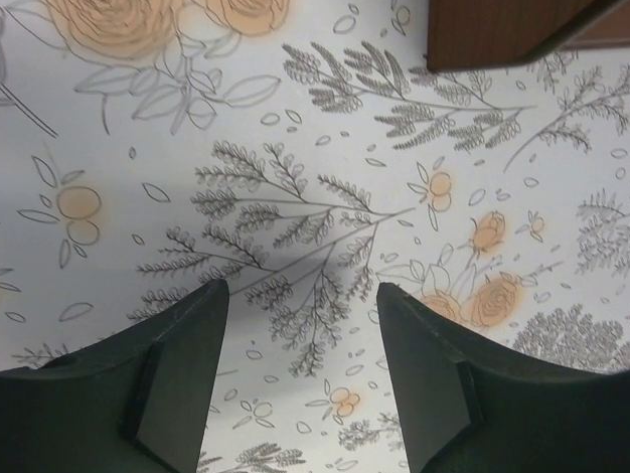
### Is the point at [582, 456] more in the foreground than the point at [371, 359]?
yep

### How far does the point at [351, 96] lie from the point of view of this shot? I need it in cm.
14.8 cm

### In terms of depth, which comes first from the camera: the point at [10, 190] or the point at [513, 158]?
the point at [10, 190]

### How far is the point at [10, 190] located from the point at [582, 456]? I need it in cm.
15.1 cm

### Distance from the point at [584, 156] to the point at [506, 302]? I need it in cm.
8.1 cm

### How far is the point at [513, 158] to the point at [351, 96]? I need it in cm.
8.5 cm

